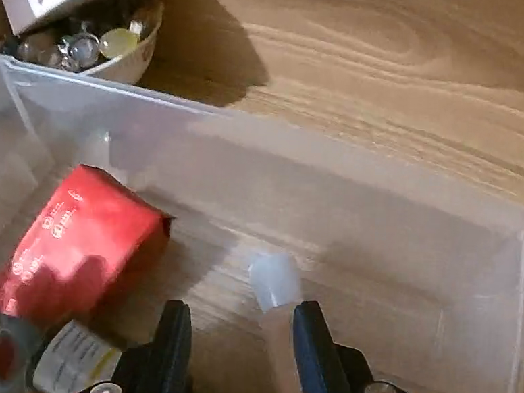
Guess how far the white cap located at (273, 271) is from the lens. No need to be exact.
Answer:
It's roughly 7 inches from the lens.
